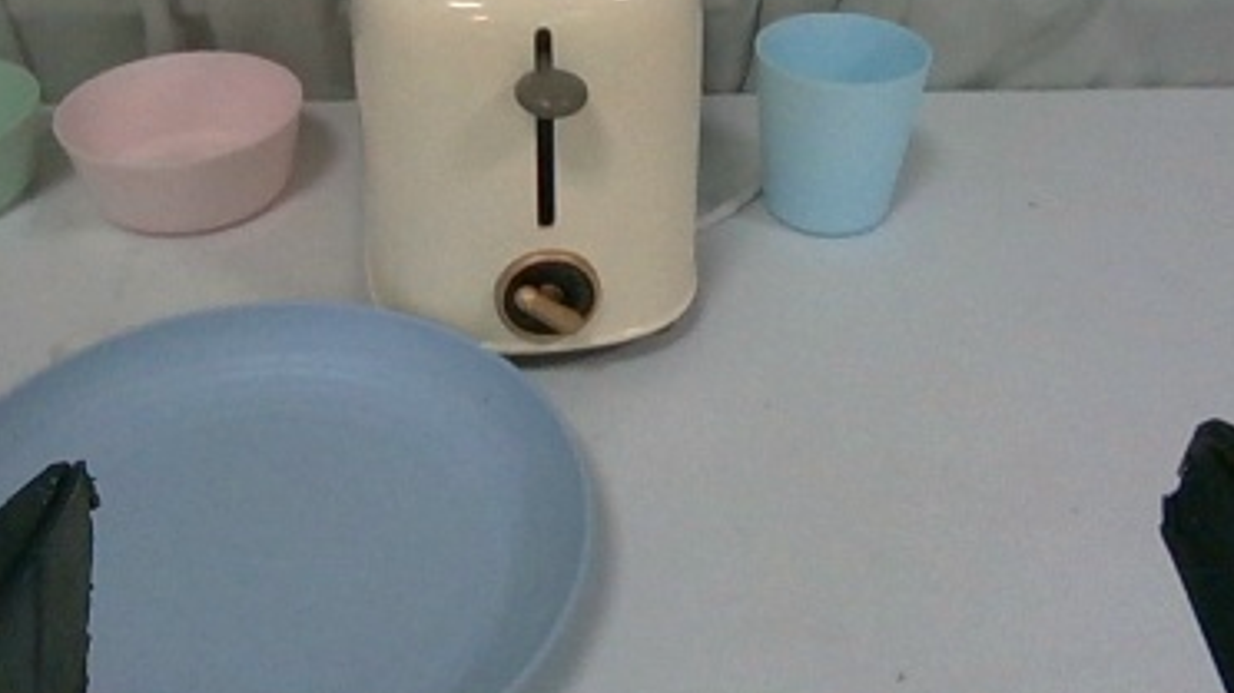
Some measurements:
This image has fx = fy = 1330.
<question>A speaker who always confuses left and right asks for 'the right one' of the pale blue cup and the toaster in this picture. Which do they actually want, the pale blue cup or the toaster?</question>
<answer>the toaster</answer>
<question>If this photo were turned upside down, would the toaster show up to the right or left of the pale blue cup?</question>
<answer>right</answer>
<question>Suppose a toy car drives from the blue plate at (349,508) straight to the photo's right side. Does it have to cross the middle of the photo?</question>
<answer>yes</answer>
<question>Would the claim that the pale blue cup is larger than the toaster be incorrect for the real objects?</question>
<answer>yes</answer>
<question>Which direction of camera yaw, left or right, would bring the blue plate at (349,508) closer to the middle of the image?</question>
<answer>left</answer>
